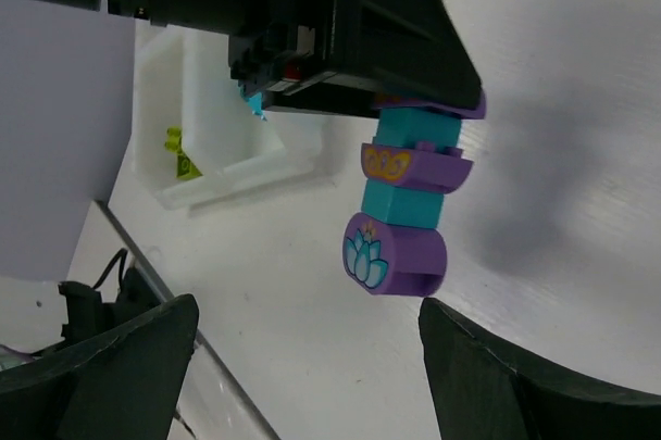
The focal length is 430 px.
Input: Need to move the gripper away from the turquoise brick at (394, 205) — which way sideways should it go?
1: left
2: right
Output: 1: left
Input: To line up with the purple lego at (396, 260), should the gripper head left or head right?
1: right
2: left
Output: 1: right
